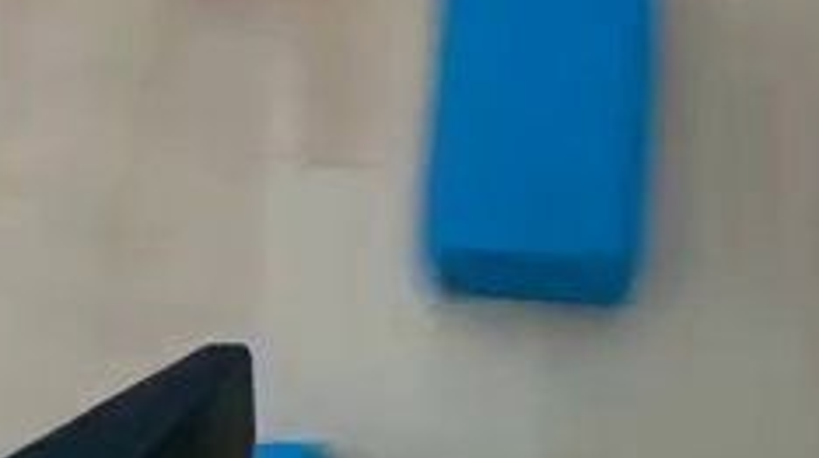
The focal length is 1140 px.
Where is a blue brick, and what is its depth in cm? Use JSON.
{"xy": [540, 71], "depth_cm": 14.7}
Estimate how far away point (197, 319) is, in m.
0.169
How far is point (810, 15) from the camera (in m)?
0.179
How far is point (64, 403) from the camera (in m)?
0.166
